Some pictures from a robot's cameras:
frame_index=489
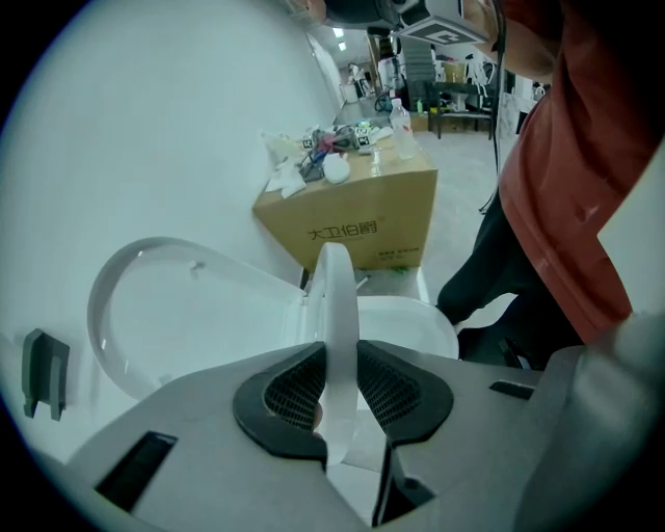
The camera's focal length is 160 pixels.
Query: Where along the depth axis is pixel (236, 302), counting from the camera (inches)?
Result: 13.7 in
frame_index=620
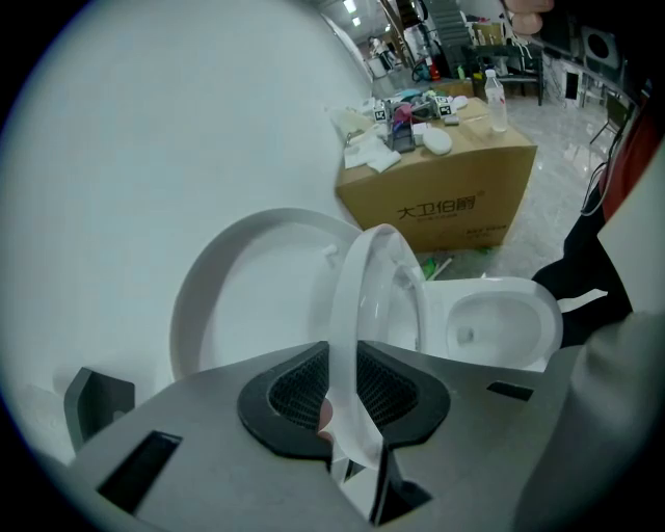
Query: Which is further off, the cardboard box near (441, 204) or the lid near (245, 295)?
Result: The cardboard box
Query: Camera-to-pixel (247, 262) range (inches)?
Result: 5.7 in
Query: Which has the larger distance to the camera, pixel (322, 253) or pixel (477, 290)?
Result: Pixel (477, 290)
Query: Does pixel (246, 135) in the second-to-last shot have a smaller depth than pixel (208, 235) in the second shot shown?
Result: No
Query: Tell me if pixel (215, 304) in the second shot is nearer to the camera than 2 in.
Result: No
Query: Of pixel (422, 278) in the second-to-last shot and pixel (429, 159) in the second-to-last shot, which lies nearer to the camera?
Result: Pixel (429, 159) in the second-to-last shot
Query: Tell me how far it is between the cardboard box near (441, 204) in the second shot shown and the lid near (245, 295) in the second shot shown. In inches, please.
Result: 27.6 in
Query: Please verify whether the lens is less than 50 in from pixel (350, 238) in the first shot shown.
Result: Yes
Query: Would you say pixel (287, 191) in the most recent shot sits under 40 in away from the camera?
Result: Yes
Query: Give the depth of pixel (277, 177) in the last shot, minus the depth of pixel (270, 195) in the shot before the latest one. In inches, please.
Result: -10.7 in
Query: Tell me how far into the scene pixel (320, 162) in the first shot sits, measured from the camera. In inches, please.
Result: 26.0 in
